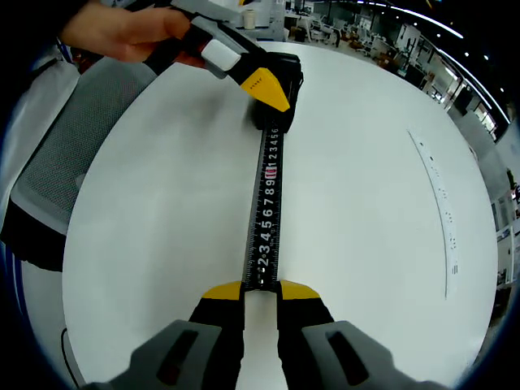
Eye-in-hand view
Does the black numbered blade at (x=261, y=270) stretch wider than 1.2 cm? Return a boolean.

true

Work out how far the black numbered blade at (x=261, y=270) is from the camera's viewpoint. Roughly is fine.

11 cm

